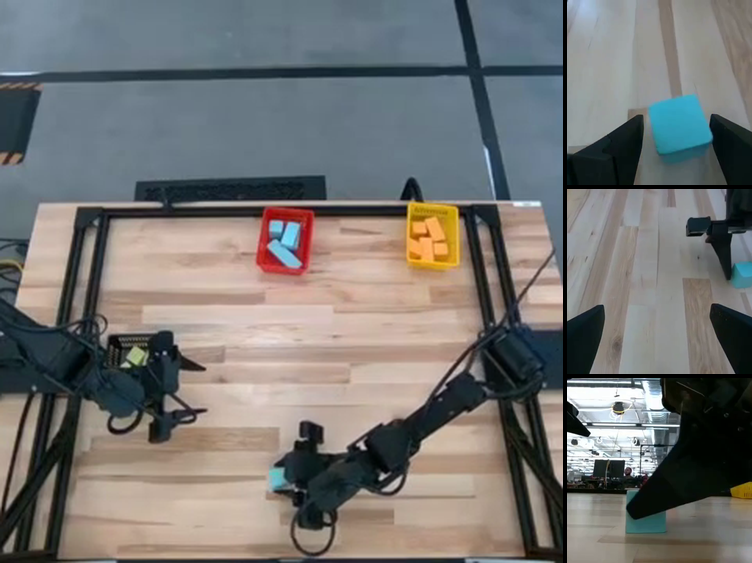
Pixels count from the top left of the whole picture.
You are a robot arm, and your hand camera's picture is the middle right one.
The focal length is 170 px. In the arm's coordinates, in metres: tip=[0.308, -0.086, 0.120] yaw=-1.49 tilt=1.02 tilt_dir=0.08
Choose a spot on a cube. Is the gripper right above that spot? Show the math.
Cube: pixel (745, 274)
Spot straight below the gripper: (651, 361)
Gap right in the image ≈ 0.148 m
Gap up in the image ≈ 0.114 m
Image right, in the arm's axes = (cos(yaw), sin(yaw)) = (cos(-1.49), sin(-1.49)) = (0.081, -0.997)
Image up, in the arm's axes = (-sin(yaw), cos(yaw)) = (0.997, 0.081)
Move = gap right · image right + gap up · image up = 0.148 · (0.081, -0.997) + 0.114 · (0.997, 0.081) = (0.126, -0.138) m
Target = tip + move = (0.308, -0.086) + (0.126, -0.138) = (0.434, -0.224) m
Length of the move = √(0.126² + (-0.138)²) = 0.187 m
Lined up (within 0.02 m)? 0.187 ≥ 0.02, so no
